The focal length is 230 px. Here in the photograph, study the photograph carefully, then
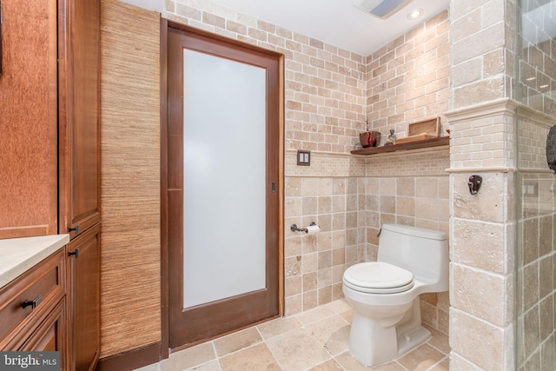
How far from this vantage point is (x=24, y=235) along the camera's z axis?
81 cm

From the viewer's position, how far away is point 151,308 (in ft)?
4.71

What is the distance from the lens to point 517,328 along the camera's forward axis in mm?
877

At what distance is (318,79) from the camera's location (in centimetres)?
206

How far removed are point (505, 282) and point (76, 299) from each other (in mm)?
1706

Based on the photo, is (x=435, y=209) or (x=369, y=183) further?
(x=369, y=183)

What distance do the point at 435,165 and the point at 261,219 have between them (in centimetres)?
143

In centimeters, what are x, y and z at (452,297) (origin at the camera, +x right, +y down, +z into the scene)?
(76, 49, 100)

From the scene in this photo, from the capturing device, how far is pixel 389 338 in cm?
148

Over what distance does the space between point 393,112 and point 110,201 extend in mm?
2304

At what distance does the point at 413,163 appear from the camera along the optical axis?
1.92 meters

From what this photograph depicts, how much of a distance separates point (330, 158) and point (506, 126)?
1.32m

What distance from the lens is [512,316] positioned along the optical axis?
85 cm

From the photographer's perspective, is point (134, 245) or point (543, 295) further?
point (134, 245)

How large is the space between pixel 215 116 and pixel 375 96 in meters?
1.58

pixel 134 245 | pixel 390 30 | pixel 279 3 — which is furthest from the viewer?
pixel 390 30

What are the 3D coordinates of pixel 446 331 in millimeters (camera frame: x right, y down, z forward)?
(1257, 1091, 1706)

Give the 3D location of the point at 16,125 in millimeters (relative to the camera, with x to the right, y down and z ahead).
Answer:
(-919, -210, 800)

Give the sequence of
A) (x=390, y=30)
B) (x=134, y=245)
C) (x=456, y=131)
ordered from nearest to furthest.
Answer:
1. (x=456, y=131)
2. (x=134, y=245)
3. (x=390, y=30)

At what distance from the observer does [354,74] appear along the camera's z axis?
7.46 feet

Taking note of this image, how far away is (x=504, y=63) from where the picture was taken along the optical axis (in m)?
0.84

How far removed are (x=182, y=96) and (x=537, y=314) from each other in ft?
7.23

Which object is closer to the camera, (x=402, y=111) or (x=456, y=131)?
(x=456, y=131)
